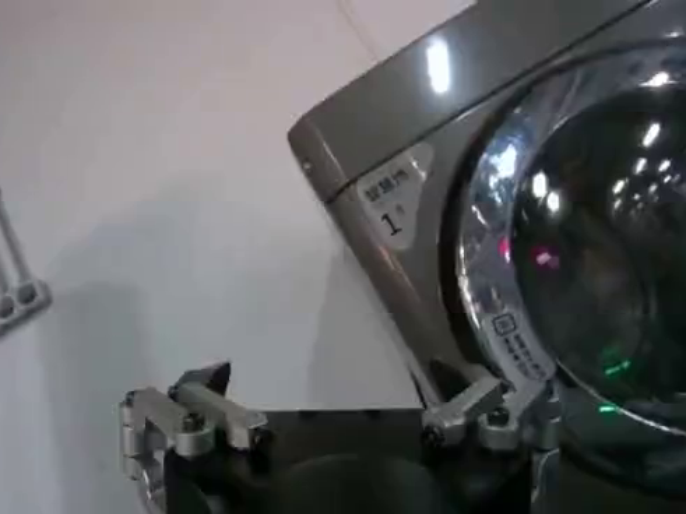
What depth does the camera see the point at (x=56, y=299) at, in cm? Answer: The distance between the lens and the point at (x=56, y=299) is 149.1 cm.
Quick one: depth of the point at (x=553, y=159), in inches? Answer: The estimated depth of the point at (x=553, y=159) from the camera is 25.5 in.
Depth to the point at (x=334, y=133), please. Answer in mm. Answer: In camera coordinates, the point at (x=334, y=133) has a depth of 687 mm.
